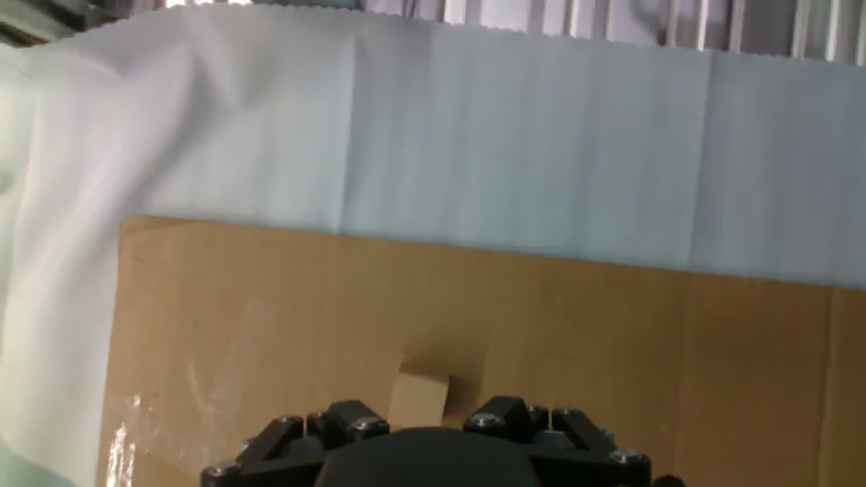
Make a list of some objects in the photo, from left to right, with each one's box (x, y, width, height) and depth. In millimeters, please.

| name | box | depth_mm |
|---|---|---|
| white cloth | [0, 5, 866, 481] | 381 |
| brown cardboard sheet | [99, 218, 767, 269] | 374 |

